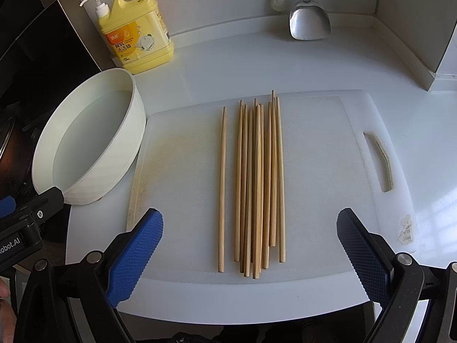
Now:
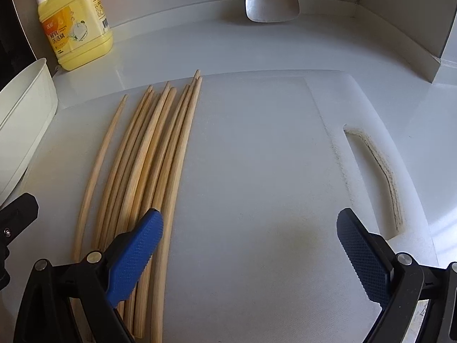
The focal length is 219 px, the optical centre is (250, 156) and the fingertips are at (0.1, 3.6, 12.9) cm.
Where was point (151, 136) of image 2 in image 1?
[260, 140]
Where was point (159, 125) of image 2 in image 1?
[263, 133]
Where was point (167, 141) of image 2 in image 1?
[270, 146]
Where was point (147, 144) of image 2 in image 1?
[260, 145]
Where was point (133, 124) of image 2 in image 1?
[241, 131]
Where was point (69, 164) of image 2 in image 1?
[190, 159]
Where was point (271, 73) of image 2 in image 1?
[319, 92]
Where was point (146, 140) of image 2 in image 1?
[259, 143]
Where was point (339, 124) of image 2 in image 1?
[361, 129]
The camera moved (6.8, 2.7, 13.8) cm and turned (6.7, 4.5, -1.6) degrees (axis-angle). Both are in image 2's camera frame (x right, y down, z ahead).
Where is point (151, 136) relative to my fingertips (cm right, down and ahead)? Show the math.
Match in image 1: (260, 140)
Lens distortion: too large to triangulate
Depth ≈ 15.9 cm
Right of the camera ≈ -7.7 cm
Down from the camera ≈ -1.6 cm
From the fingertips = (right, down, depth) - fingertips = (-7.7, -1.6, 15.9) - (0.1, 3.6, 12.9) = (-7.8, -5.2, 3.0) cm
Between the fingers? no
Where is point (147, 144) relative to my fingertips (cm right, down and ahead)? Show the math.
Match in image 1: (260, 145)
Lens distortion: too large to triangulate
Depth ≈ 15.3 cm
Right of the camera ≈ -7.8 cm
Down from the camera ≈ -0.9 cm
From the fingertips = (right, down, depth) - fingertips = (-7.8, -0.9, 15.3) - (0.1, 3.6, 12.9) = (-7.9, -4.5, 2.4) cm
Between the fingers? no
